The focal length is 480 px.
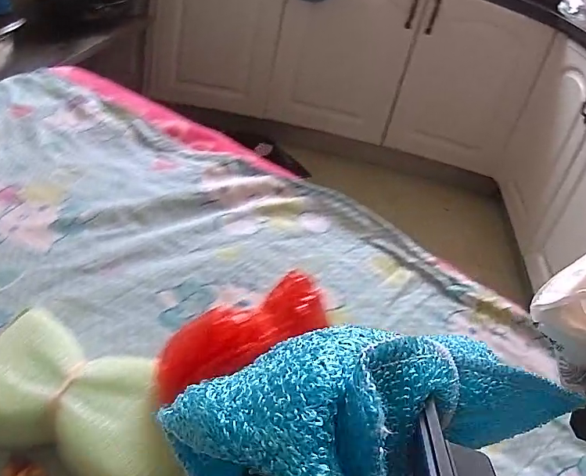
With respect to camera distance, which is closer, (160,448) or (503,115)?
(160,448)

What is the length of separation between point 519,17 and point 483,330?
1.286 meters

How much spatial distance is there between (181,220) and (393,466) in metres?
0.305

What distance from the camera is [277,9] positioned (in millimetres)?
1367

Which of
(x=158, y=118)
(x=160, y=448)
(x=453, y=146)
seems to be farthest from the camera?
(x=453, y=146)

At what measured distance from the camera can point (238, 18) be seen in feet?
4.612

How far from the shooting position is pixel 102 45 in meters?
1.184

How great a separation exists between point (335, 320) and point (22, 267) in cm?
22.8

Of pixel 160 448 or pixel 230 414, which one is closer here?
pixel 230 414

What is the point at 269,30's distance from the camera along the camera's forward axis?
1.414m

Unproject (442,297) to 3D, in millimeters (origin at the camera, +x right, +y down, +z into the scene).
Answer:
(115, 45, 357)

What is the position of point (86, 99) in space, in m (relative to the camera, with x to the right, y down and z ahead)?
(-0.244, -0.165, 0.515)

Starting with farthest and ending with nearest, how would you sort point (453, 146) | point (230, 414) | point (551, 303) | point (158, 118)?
point (453, 146) > point (158, 118) > point (551, 303) > point (230, 414)

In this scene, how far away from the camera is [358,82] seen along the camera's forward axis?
4.848 ft

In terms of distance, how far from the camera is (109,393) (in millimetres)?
213

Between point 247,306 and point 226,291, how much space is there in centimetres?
1.9

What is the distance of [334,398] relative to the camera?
0.292ft

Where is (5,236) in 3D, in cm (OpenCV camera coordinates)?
(-22.6, -0.9, 33.0)

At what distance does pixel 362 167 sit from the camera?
64.95 inches

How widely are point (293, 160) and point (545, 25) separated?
3.037 ft

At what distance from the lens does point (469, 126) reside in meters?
1.490

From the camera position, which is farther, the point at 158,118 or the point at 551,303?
the point at 158,118

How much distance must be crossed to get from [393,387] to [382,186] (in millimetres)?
1513
